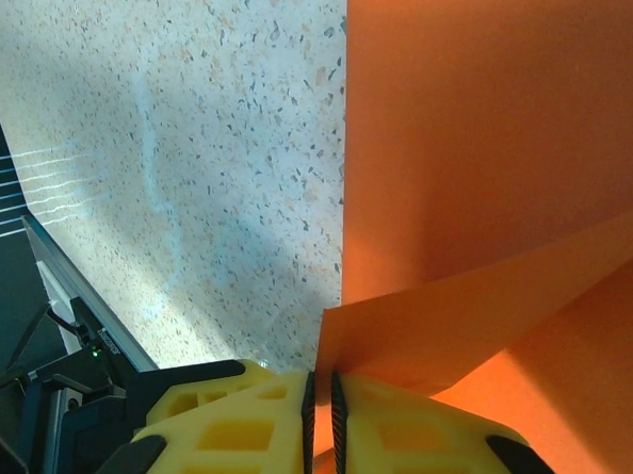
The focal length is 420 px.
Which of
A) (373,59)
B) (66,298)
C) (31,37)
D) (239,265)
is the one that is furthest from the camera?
(66,298)

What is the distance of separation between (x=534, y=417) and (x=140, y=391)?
0.387 ft

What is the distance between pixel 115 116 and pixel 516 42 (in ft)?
0.69

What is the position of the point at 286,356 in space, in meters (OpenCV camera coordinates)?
(-0.013, 0.050, 0.175)

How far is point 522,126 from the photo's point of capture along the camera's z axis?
0.261 ft

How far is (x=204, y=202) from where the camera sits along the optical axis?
18.3 cm

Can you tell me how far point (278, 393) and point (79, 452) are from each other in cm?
8.9

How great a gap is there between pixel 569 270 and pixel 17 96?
18.20 inches

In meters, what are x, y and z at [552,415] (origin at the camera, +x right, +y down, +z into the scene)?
(0.054, 0.041, 0.095)

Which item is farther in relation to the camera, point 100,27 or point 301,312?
point 100,27

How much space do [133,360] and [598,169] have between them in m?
0.41

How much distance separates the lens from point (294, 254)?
147 mm

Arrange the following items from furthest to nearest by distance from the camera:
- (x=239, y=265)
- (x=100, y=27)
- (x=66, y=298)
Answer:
(x=66, y=298) > (x=100, y=27) > (x=239, y=265)

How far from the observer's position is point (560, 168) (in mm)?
77

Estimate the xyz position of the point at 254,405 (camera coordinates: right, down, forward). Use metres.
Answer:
(-0.011, 0.029, 0.072)

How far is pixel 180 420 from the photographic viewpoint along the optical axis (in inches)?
2.64

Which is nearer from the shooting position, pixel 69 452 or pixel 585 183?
pixel 585 183

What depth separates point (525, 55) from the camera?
0.07 m

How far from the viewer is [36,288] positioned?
2.188 feet

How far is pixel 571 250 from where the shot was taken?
0.08m

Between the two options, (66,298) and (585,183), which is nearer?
(585,183)

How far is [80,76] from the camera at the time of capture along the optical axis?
9.58 inches

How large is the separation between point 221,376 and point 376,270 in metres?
0.07
